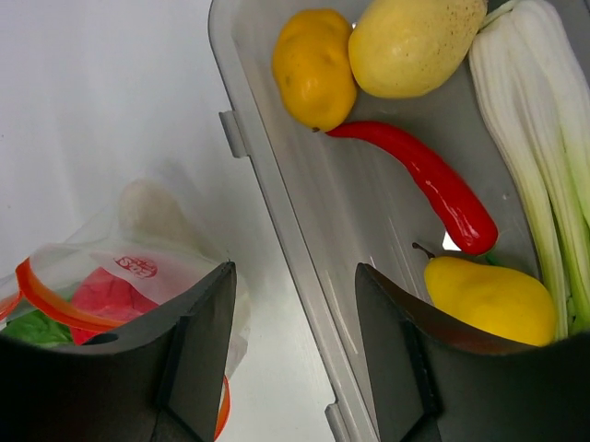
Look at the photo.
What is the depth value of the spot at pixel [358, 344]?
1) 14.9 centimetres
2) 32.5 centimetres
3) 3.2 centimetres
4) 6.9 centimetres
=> 2
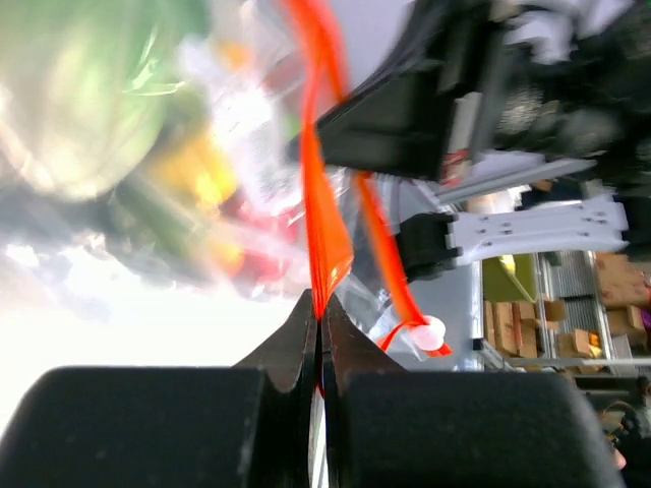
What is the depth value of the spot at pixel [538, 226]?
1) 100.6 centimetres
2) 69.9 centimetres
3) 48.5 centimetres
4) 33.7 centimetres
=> 3
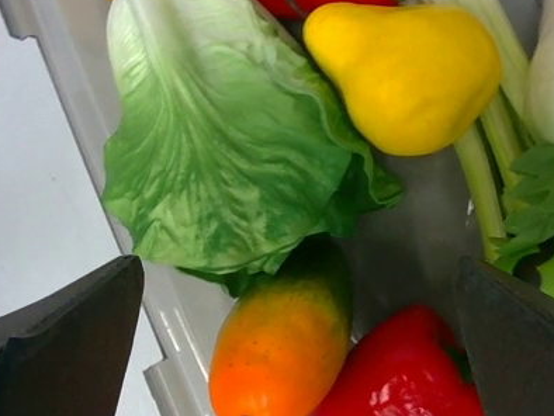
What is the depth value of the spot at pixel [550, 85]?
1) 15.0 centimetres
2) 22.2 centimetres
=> 2
